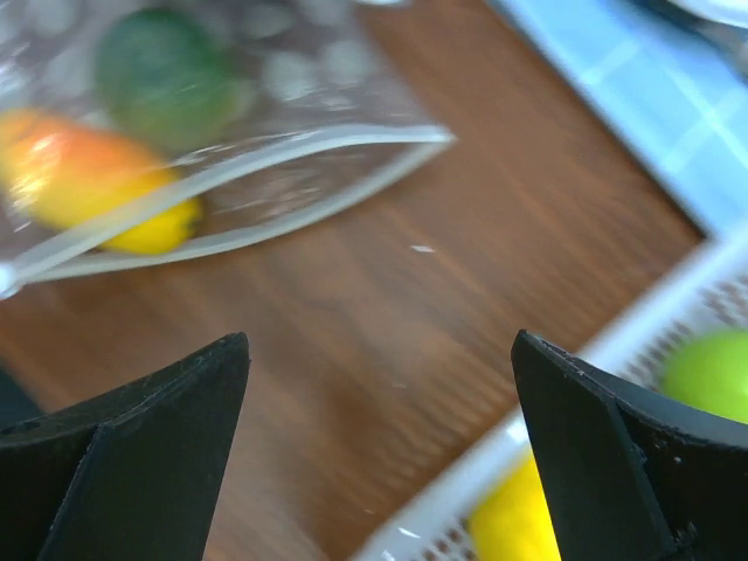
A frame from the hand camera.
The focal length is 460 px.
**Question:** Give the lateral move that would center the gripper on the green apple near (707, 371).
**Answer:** Right 191 mm.

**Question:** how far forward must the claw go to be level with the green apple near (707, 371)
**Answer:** 51 mm.

